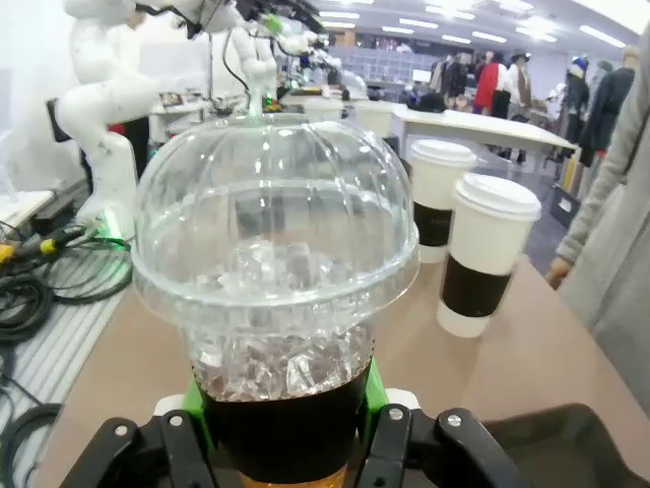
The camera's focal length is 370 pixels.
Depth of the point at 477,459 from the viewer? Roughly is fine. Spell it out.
Eight centimetres

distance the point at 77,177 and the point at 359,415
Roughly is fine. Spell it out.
Three hundred ninety-three centimetres

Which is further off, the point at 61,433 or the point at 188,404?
The point at 61,433

